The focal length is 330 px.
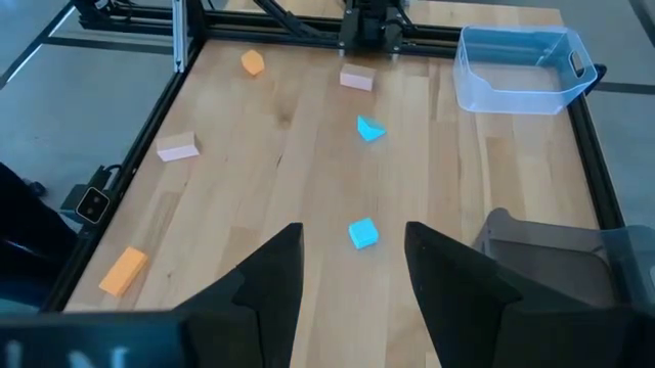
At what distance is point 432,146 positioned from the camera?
0.553 metres

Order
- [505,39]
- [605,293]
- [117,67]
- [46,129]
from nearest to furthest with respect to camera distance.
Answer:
1. [605,293]
2. [505,39]
3. [46,129]
4. [117,67]

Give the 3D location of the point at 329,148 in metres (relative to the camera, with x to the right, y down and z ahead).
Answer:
(0.006, -0.059, 0.558)

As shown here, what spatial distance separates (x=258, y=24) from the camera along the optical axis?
71.1 cm

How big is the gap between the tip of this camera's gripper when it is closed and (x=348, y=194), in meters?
0.405

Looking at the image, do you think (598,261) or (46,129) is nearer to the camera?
(598,261)

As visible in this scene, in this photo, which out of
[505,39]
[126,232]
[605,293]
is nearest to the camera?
[605,293]

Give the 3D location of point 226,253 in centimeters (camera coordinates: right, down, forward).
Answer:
(-14.2, 10.0, 47.3)

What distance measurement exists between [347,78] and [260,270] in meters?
0.591

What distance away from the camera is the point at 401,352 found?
15.80 inches

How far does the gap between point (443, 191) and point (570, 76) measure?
1.063 feet

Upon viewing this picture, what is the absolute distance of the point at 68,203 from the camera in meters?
0.461

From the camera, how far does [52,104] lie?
6.071 feet

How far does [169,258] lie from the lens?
0.474 m

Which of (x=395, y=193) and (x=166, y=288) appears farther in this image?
(x=395, y=193)

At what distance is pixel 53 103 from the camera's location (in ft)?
6.069

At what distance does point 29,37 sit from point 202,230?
2639 mm

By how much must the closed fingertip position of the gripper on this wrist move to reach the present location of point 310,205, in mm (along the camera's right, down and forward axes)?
(-33, 16, 397)

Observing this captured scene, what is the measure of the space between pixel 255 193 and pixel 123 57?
6.681ft

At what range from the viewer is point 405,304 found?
0.429 m

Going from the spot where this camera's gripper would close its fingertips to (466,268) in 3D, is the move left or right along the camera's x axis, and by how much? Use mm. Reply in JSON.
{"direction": "right", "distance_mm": 20}

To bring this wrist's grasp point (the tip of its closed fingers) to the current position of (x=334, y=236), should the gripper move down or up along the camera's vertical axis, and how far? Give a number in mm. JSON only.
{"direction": "down", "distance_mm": 58}

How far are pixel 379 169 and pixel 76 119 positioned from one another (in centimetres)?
194.5

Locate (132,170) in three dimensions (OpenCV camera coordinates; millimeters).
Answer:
(-326, -23, 554)

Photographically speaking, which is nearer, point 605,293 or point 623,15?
point 605,293

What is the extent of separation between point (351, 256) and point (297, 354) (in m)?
0.143

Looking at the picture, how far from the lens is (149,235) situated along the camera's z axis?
1.619 ft
